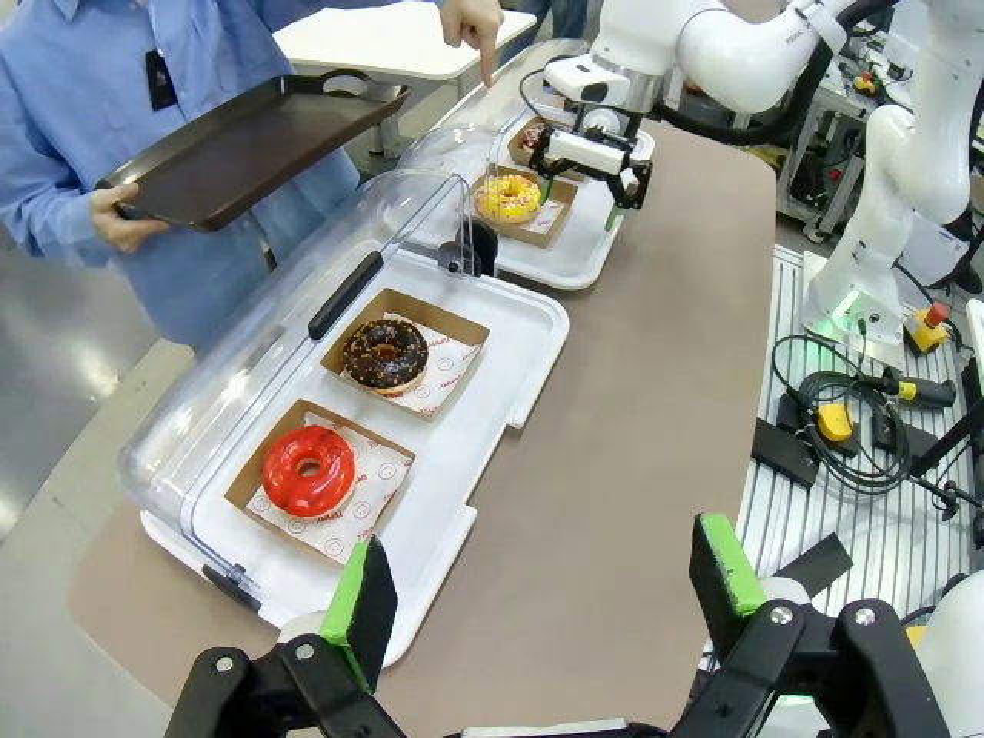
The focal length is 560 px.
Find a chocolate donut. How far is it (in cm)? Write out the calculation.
Position in the image: (388, 352)
Opposite edges: (345, 356), (428, 356)
Size in pixels = 428 − 345 = 83 px
Actual size ≈ 8.9 cm
Distance from the camera = focal length × actual size / size in pixels = 560 × 8.9 / 83 = 60.0 cm
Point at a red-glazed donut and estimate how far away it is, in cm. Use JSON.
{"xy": [309, 468], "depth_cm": 50.9}
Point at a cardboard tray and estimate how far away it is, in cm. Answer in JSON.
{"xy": [391, 300], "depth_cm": 63.8}
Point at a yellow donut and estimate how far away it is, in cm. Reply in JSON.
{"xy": [508, 199], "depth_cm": 75.4}
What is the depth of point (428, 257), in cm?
70.8
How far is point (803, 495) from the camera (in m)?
0.695
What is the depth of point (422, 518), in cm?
50.8
